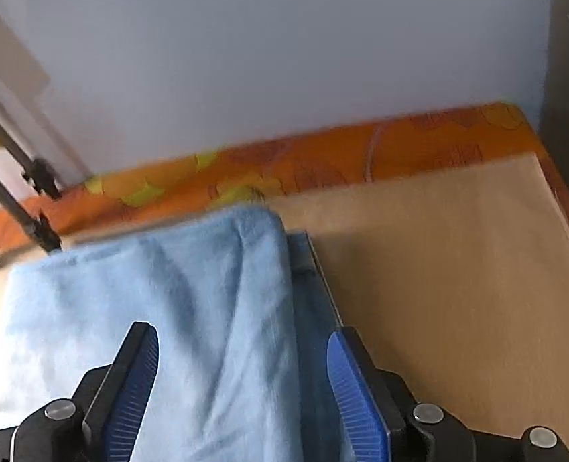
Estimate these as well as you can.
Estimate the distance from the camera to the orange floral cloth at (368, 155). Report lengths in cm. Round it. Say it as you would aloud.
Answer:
Thirty-five centimetres.
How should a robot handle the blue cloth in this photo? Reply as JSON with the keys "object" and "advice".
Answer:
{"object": "blue cloth", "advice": "Pinch a folded edge gently and lift slowly, without catching the surface underneath."}
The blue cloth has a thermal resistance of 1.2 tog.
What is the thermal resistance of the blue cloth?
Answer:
1.2 tog
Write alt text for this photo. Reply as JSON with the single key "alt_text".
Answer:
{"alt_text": "Gripper fingers above a folded light blue cloth on a tan surface edged with an orange pattern"}
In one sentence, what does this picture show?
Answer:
A folded light blue cloth lies on a tan surface with an orange patterned border, with dark gripper fingers at the bottom of the view.
